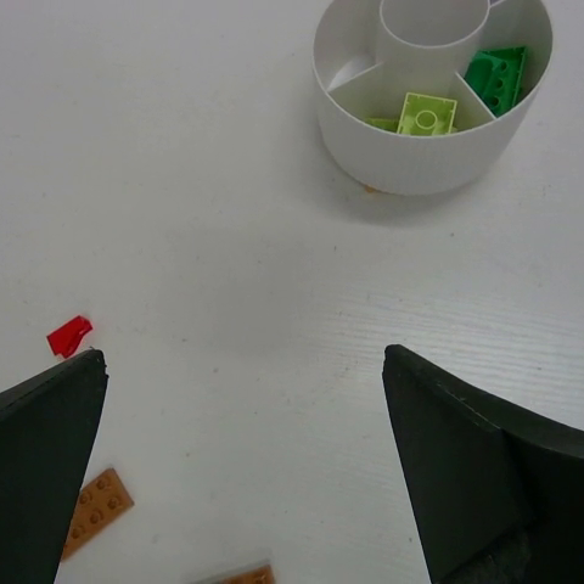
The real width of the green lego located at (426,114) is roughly 32 mm.
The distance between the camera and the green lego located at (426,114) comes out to 302 mm.
